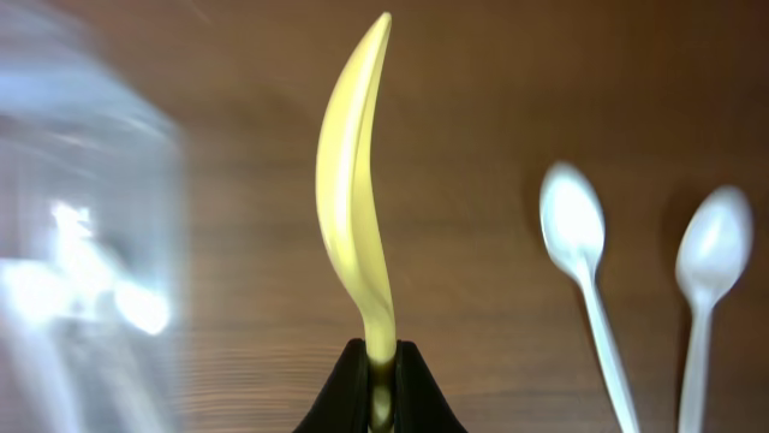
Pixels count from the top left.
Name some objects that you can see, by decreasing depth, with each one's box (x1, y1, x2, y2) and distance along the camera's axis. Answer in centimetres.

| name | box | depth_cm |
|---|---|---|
| clear plastic container | [0, 0, 184, 433] | 26.7 |
| white plastic spoon | [540, 164, 639, 433] | 24.1 |
| white plastic spoon | [676, 186, 752, 433] | 23.5 |

